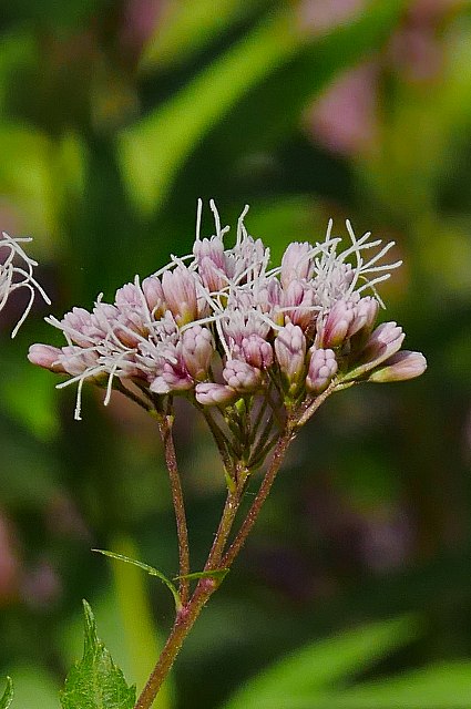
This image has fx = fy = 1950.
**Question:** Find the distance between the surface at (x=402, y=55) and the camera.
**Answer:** about 49.5 cm

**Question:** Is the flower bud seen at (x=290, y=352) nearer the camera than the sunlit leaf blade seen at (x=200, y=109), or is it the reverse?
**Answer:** the flower bud

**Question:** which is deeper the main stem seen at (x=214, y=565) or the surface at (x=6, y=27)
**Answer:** the surface at (x=6, y=27)

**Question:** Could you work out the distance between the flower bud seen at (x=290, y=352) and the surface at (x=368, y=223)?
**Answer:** about 22.2 cm

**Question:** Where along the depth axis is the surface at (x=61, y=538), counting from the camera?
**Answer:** about 42.8 cm

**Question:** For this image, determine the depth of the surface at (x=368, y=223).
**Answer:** about 47.7 cm

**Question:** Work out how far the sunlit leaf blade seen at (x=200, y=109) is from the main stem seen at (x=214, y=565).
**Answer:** about 15.8 cm

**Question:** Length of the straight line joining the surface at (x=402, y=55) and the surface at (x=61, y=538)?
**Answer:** about 15.6 cm

